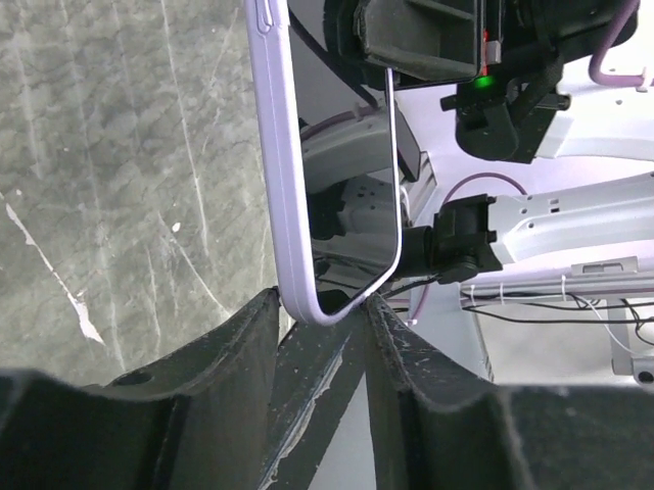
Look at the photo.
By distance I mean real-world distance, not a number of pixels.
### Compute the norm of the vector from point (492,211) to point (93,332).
Estimated: 39.0 cm.

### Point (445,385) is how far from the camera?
Its depth is about 7.1 cm.

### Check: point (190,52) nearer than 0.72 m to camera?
yes

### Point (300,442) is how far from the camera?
I'd estimate 38.1 cm.

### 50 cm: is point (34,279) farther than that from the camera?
no

